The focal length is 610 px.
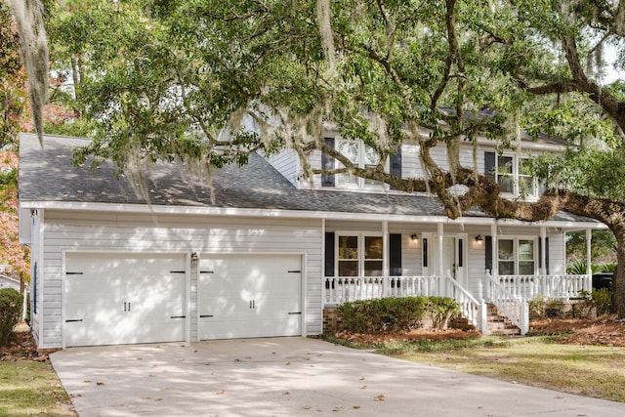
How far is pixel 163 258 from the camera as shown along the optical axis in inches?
497

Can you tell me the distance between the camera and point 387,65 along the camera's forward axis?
10914mm

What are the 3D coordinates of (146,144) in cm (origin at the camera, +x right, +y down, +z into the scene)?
(-324, -126, 1201)

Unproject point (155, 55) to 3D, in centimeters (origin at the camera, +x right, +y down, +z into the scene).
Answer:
(-291, -285, 1139)

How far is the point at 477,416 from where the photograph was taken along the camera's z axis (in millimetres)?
6402

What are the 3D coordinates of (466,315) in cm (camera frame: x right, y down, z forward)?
(365, 255, 1455)

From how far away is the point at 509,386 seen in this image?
818 centimetres

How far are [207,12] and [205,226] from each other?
4.52 metres

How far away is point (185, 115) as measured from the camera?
41.0 feet

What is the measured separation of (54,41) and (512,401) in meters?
12.0

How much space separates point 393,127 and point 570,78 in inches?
193

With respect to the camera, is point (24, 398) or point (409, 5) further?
point (409, 5)

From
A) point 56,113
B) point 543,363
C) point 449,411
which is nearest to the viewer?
point 449,411

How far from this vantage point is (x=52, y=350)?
1124cm

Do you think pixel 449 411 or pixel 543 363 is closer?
pixel 449 411

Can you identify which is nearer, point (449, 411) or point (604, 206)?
point (449, 411)

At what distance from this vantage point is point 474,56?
10.9 m

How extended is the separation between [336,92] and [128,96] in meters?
4.38

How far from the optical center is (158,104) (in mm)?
12477

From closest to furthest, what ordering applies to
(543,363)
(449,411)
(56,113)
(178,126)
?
1. (449,411)
2. (543,363)
3. (178,126)
4. (56,113)

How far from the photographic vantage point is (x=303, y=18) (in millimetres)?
9969

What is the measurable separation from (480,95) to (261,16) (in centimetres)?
399

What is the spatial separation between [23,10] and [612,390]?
8.99 m
